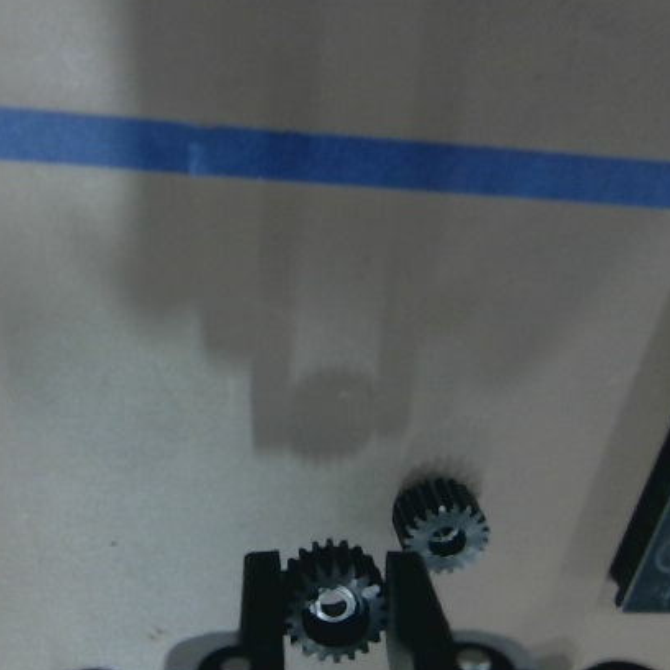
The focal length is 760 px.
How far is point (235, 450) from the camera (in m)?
0.18
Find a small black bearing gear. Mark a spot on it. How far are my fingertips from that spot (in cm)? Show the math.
Where the fingertips would meet: pixel (332, 598), depth ≈ 16.0 cm
Small black bearing gear: pixel (332, 585), depth ≈ 14.5 cm
Ahead = object depth − fingertip depth = 14.5 − 16.0 = -1.5 cm
Right of the fingertips ≈ -0.1 cm
Down from the fingertips ≈ -0.8 cm
Distance = √(ahead² + right² + down²) = √((-1.5)² + (-0.1)² + (-0.8)²) = 1.7 cm
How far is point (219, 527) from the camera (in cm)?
18.8
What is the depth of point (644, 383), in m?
0.18
